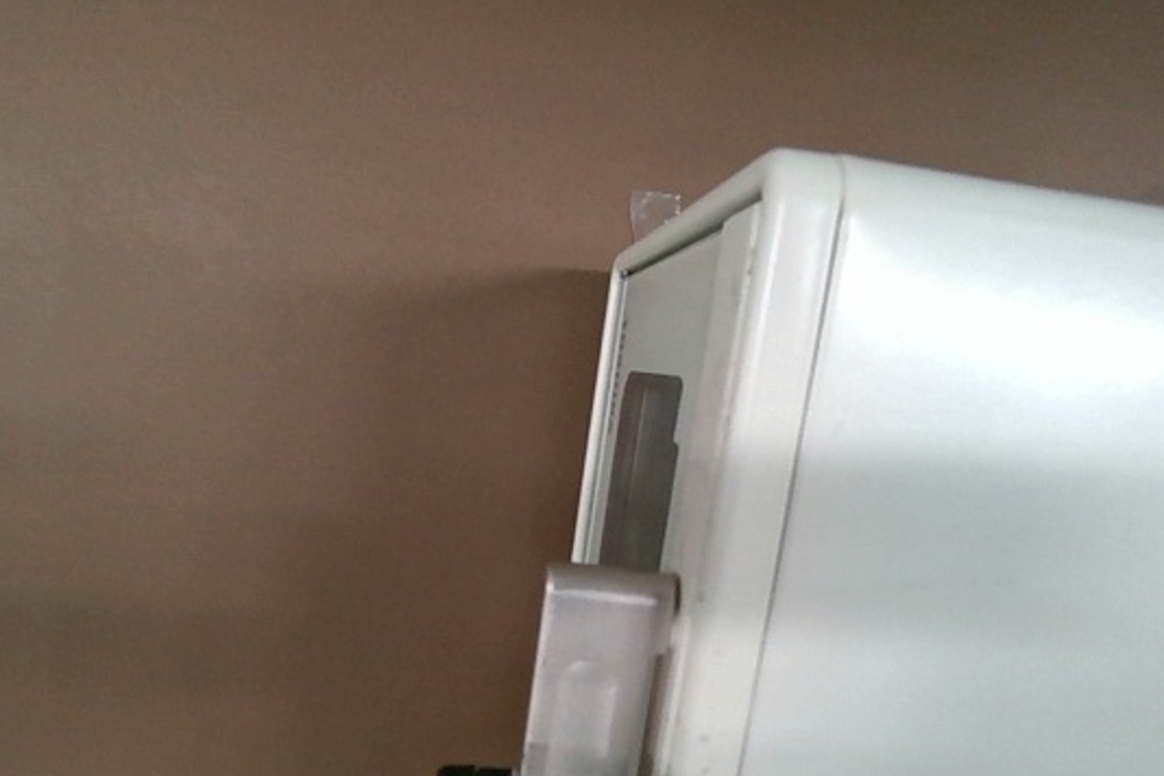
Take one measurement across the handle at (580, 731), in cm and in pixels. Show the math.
True size ≈ 2.4 cm
Opposite edges: (528, 725), (643, 740)
Size in the image = √((643 - 528)² + (740 - 725)²) = 116 px
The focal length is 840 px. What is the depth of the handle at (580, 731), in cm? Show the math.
Distance from the camera = focal length × true size / size in the image = 840 × 2.4 / 116 = 17.4 cm
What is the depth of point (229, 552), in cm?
34.8
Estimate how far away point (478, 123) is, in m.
0.327
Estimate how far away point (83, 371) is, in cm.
32.9
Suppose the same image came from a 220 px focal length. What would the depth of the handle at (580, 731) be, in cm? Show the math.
Distance from the camera = focal length × true size / size in the image = 220 × 2.4 / 116 = 4.6 cm
